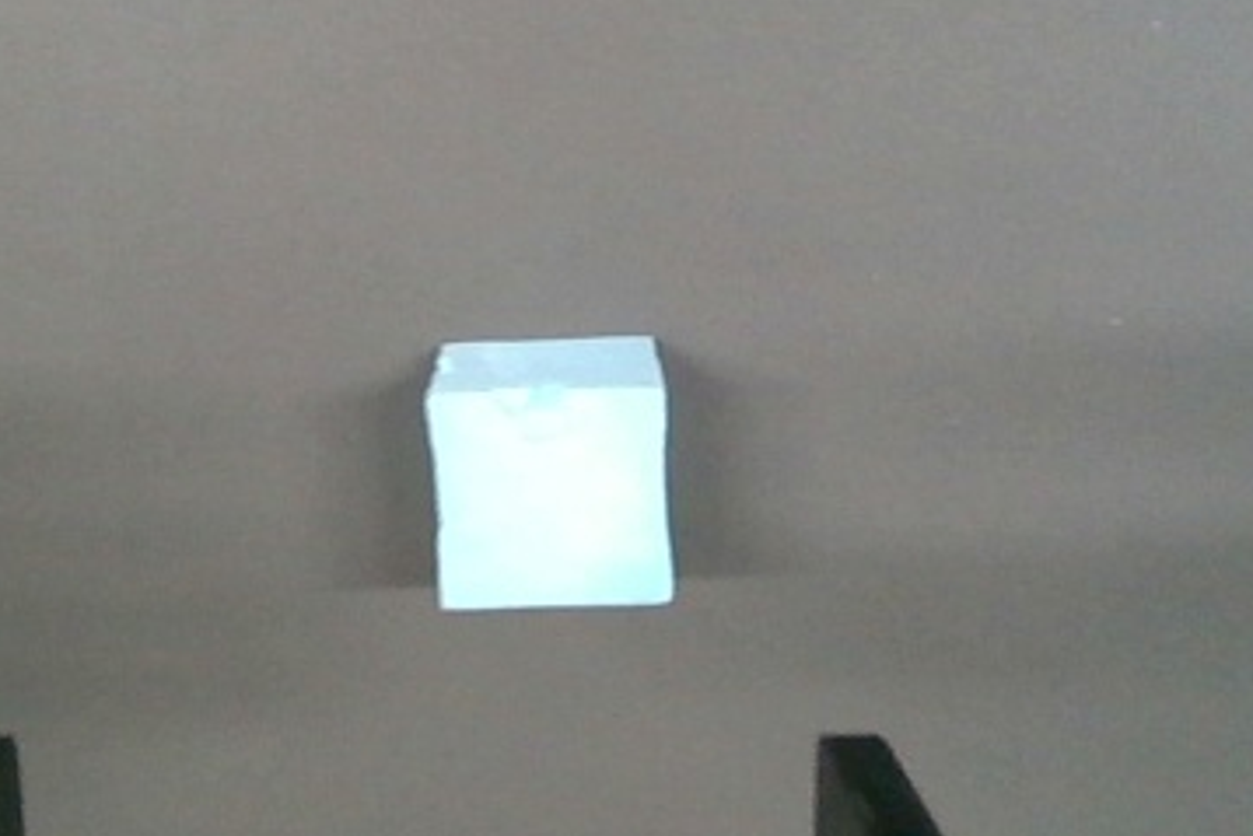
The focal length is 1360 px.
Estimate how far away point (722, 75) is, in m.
0.381
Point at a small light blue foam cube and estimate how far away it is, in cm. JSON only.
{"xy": [547, 431], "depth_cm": 33.9}
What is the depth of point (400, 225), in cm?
39.3
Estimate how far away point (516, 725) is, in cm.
42.6
